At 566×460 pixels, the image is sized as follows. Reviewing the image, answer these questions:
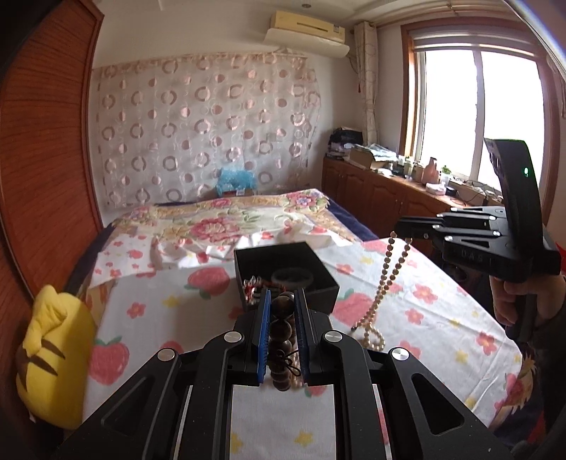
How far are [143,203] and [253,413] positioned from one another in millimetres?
2193

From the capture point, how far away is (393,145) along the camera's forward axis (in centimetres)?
180.6

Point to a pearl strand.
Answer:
(384,280)

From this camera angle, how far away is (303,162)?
2206mm

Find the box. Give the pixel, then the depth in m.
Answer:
[283, 269], 0.384 m

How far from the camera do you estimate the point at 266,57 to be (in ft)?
5.09

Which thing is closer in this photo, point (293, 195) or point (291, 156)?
point (293, 195)

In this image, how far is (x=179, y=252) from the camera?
0.84 meters

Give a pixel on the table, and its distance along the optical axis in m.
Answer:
(442,318), 0.286 m

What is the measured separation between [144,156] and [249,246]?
154.2cm

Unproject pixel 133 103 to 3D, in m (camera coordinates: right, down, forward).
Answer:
(-1.355, -1.244, 1.332)

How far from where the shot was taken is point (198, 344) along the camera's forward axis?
0.817ft

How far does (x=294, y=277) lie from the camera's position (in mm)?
361

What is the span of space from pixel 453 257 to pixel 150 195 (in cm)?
225.5

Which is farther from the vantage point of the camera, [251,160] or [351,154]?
[251,160]

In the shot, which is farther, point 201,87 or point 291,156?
point 291,156

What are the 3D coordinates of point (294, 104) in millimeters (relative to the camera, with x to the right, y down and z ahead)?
(122, -1372, 1881)

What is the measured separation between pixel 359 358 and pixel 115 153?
7.561ft

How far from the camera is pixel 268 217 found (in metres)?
1.28

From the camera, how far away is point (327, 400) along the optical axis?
193mm
